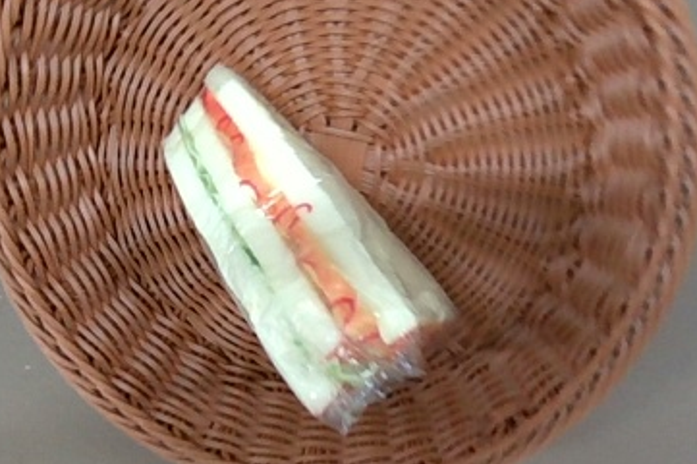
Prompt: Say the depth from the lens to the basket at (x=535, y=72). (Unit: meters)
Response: 0.320

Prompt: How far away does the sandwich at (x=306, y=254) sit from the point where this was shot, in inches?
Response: 10.2

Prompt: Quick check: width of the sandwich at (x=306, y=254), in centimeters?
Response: 5.7

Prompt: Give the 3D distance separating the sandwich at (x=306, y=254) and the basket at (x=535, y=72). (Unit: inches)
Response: 5.4

